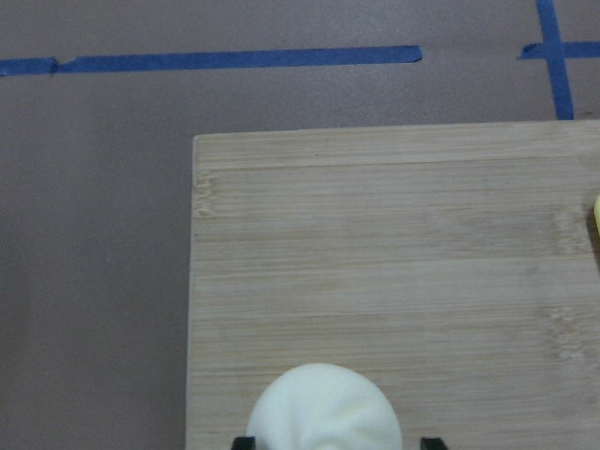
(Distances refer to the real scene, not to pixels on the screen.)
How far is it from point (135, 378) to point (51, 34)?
0.19m

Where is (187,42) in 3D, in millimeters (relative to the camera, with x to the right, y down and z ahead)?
(-61, -98, 234)

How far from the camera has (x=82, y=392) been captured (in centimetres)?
19.4

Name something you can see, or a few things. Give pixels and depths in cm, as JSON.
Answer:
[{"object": "bun", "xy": [324, 407], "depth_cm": 15.6}]

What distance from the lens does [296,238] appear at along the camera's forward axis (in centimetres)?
19.1

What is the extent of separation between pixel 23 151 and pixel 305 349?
0.17m

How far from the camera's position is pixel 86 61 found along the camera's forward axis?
230 millimetres

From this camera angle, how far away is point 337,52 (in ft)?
0.76

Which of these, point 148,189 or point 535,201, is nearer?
point 535,201

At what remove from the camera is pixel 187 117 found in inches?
8.79

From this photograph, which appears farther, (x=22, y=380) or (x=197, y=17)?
(x=197, y=17)

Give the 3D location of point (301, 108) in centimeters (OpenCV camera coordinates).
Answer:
(0.0, -6.0, 22.4)

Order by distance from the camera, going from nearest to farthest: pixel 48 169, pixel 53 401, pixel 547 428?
1. pixel 547 428
2. pixel 53 401
3. pixel 48 169

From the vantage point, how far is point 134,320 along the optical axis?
20.1 cm

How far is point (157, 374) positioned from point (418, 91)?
18.8 cm

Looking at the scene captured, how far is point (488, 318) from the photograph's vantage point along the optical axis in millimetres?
182

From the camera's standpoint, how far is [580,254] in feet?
0.61

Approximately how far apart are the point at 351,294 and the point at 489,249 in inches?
2.52
